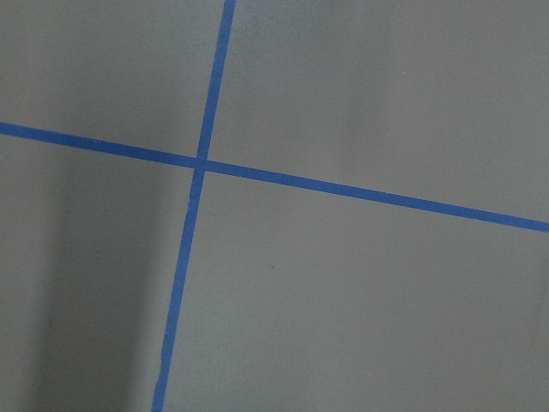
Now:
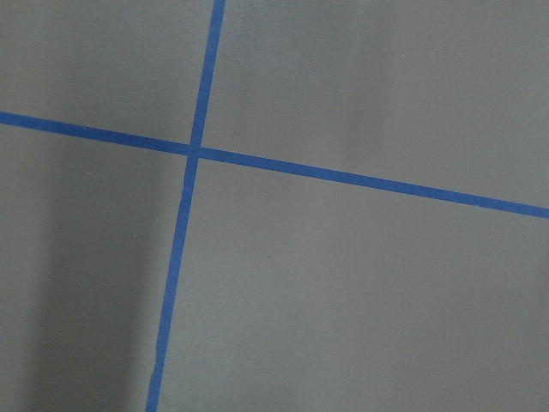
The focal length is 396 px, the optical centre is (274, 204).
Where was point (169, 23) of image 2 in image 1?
[177, 40]
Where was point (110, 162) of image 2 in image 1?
[118, 174]
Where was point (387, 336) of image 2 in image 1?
[387, 346]
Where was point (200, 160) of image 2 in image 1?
[206, 172]
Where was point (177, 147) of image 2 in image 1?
[184, 160]
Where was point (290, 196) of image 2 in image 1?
[293, 209]
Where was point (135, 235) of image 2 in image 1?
[142, 246]
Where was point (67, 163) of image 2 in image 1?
[76, 175]
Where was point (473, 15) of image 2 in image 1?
[473, 34]
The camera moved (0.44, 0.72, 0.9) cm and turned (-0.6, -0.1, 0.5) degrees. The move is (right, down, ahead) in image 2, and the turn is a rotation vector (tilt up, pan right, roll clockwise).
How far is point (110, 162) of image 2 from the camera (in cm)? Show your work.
Same point in image 1: (118, 174)
Lens distortion: small
Without the rotation = (118, 174) rotated by (0.6, 0.1, -0.5) degrees = (118, 171)
Shift in y = 171 − 162 = 9 px, too small to triangulate
Depth by eye ≈ 35.0 cm
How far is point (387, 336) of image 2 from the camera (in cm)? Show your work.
Same point in image 1: (387, 346)
Lens distortion: small
Without the rotation = (387, 346) rotated by (0.6, 0.1, -0.5) degrees = (389, 340)
Shift in y = 340 − 336 = 4 px, too small to triangulate
Depth by eye ≈ 38.7 cm
